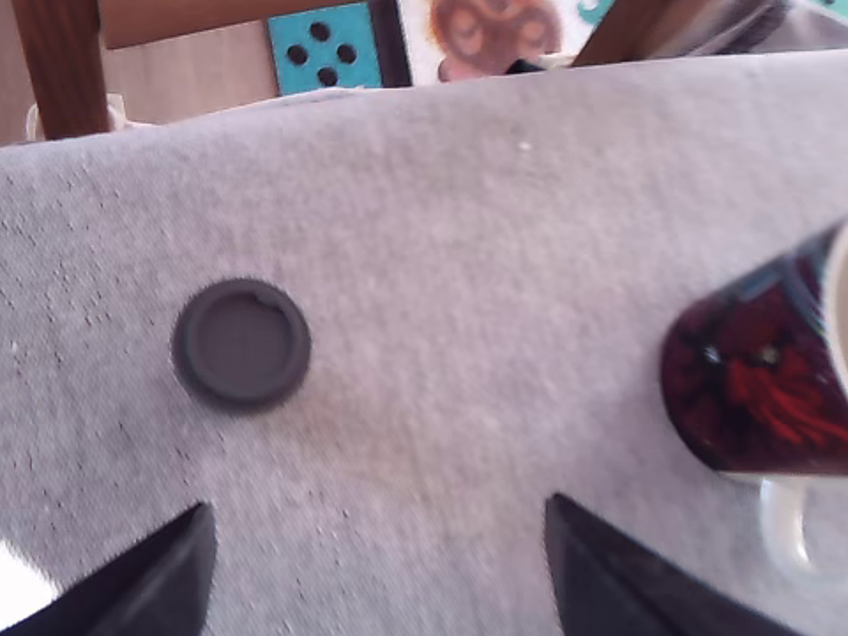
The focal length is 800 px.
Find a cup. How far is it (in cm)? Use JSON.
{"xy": [792, 366], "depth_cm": 21.2}
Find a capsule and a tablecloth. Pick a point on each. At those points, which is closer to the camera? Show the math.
Capsule: pixel (242, 345), depth ~ 19.8 cm
Tablecloth: pixel (481, 269), depth ~ 26.4 cm
Comparison: 19.8 < 26.4
Closer: capsule
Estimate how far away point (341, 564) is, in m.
0.233
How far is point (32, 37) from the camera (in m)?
0.293
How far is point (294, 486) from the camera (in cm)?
23.4
